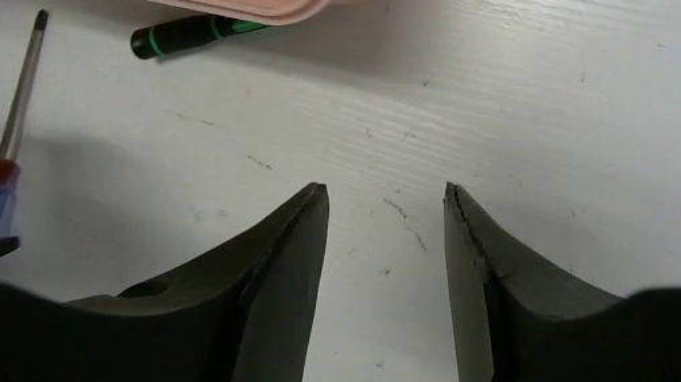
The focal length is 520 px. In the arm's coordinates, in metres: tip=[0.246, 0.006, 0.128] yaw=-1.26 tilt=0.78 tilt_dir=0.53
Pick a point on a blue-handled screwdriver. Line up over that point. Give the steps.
Blue-handled screwdriver: pixel (1, 169)
Where the gripper would land: (443, 140)
Offset right in the image ≈ -0.273 m
Offset up in the image ≈ -0.029 m
Image right, in the arm's axes = (cos(yaw), sin(yaw)) = (cos(-1.26), sin(-1.26)) = (0.306, -0.952)
Image up, in the arm's axes = (-sin(yaw), cos(yaw)) = (0.952, 0.306)
Move = offset right × image right + offset up × image up = -0.273 × (0.306, -0.952) + (-0.029) × (0.952, 0.306) = (-0.111, 0.251) m
Target = tip + move = (0.246, 0.006) + (-0.111, 0.251) = (0.135, 0.257) m
Length of the move = √((-0.111)² + 0.251²) = 0.274 m
Already lined up (within 0.02 m)? 0.274 ≥ 0.02, so no
